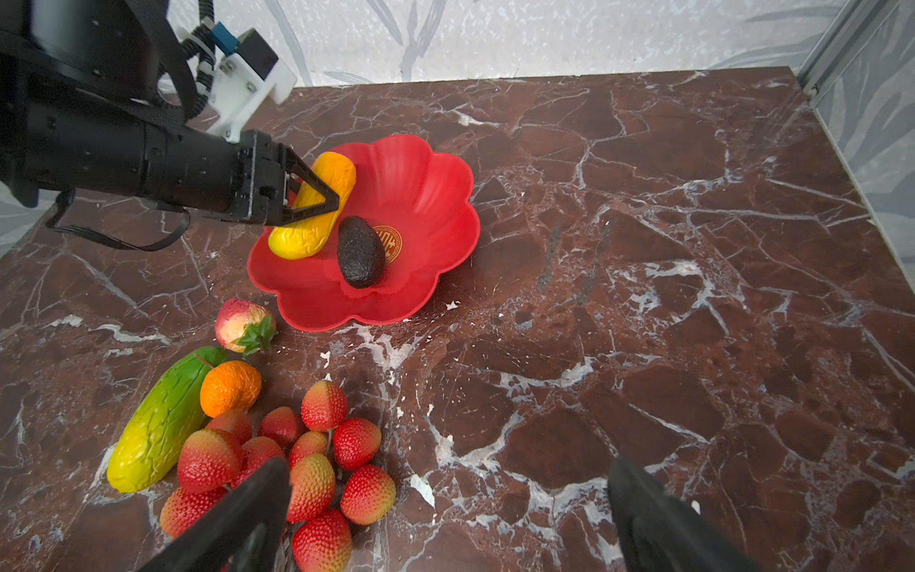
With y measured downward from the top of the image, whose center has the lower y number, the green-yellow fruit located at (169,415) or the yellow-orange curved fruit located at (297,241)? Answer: the yellow-orange curved fruit
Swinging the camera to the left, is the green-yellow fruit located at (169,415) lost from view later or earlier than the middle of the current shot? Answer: later
